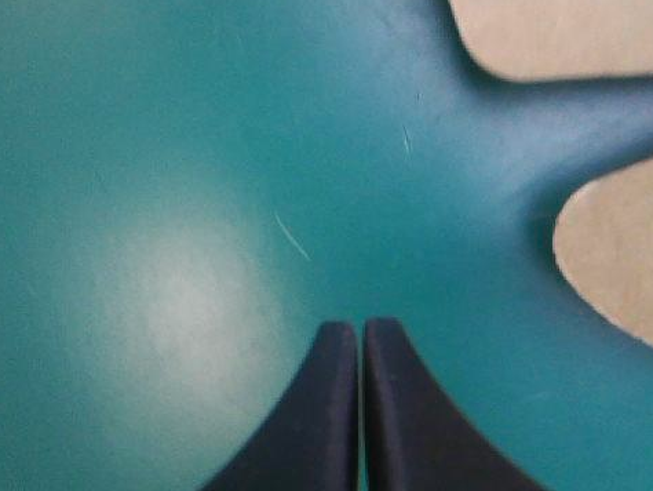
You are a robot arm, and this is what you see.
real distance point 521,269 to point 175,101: 138 millimetres
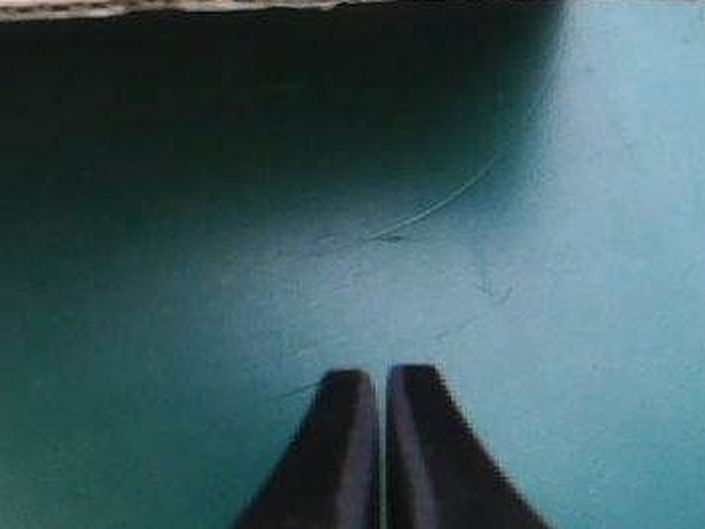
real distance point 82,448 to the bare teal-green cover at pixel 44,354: 19 millimetres
